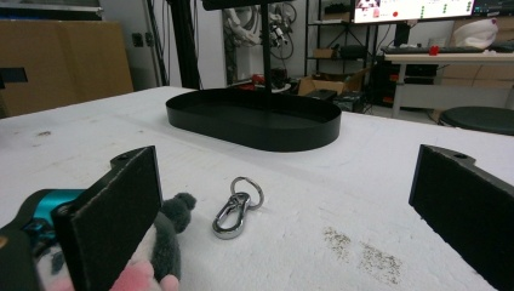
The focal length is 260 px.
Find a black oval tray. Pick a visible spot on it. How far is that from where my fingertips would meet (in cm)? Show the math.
Where the fingertips would meet: at (277, 160), depth: about 11.2 cm
Black oval tray: at (306, 118), depth: about 41.9 cm
Ahead = object depth - fingertip depth = 41.9 - 11.2 = 30.7 cm
Right of the fingertips: about 6.9 cm
Down from the fingertips: about -4.9 cm
Straight-line distance = sqrt(ahead^2 + right^2 + down^2) = sqrt(30.7^2 + 6.9^2 + (-4.9)^2) = 31.8 cm
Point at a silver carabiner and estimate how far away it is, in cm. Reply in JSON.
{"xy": [238, 204], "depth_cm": 21.1}
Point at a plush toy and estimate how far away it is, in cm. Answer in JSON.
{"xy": [150, 273], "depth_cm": 10.8}
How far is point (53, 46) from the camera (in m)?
1.593
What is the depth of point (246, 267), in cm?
16.1
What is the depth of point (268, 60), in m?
0.437
